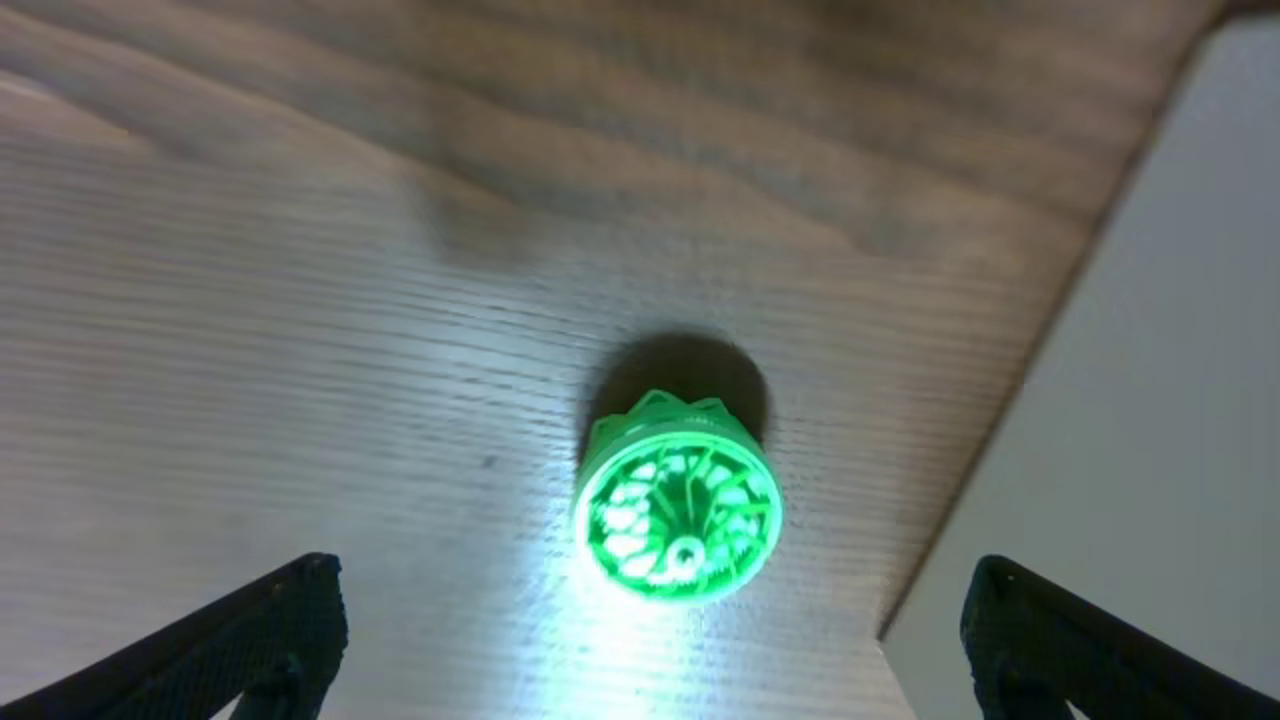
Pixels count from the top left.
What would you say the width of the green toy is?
4.8 centimetres
